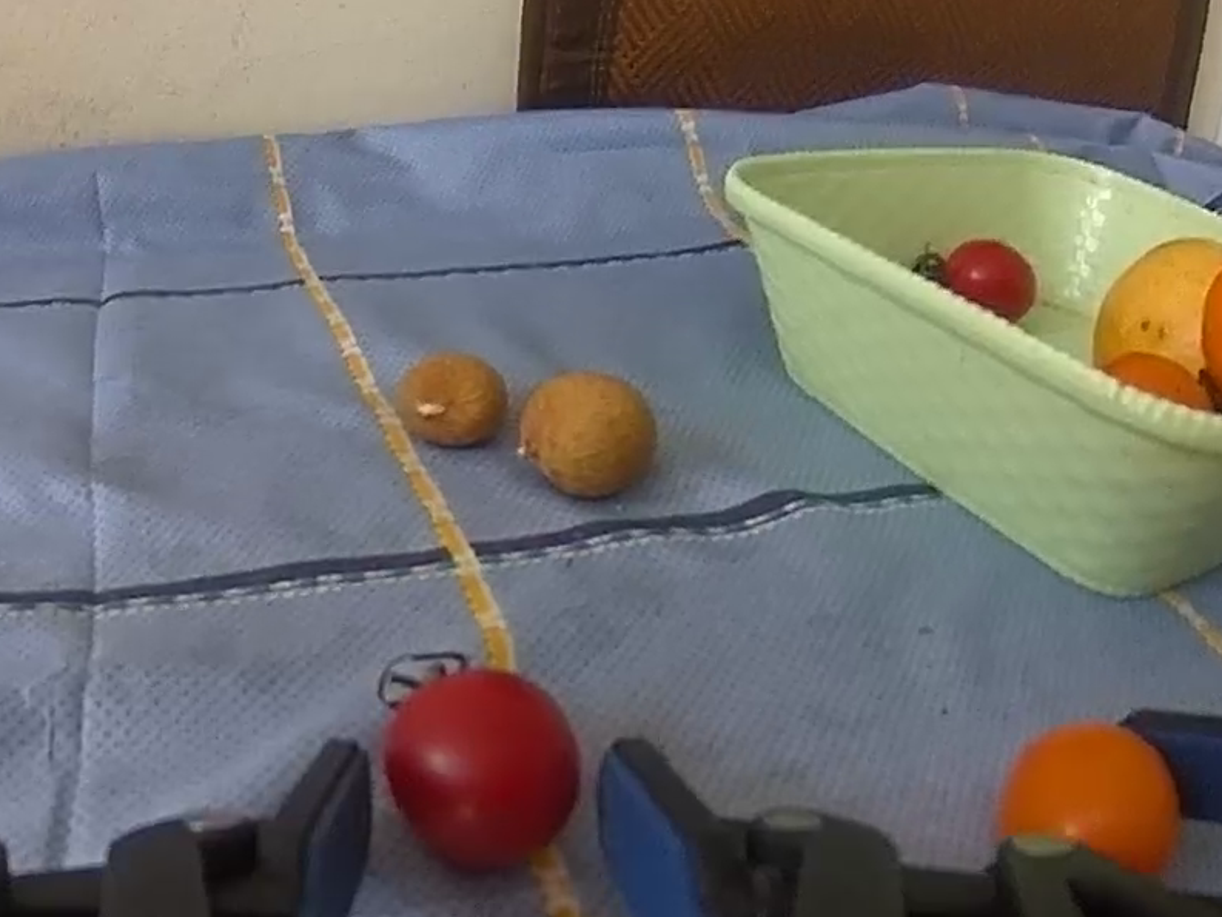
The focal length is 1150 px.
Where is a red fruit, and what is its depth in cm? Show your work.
Position in the image: (478, 752)
Edge pixels: (441, 681), (529, 857)
Size in pixels = sqrt((529 - 441)^2 + (857 - 681)^2) = 197 px
Actual size: about 2.8 cm
Distance = focal length * actual size / size in pixels = 1150 * 2.8 / 197 = 16.3 cm
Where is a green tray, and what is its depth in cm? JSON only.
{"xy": [1130, 489], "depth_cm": 20.6}
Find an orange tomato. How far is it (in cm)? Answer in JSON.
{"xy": [1087, 780], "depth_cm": 15.2}
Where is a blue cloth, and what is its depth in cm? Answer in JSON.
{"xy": [93, 537], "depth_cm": 23.0}
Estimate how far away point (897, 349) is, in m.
0.254
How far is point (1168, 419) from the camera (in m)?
0.186
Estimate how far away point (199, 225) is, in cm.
40.0
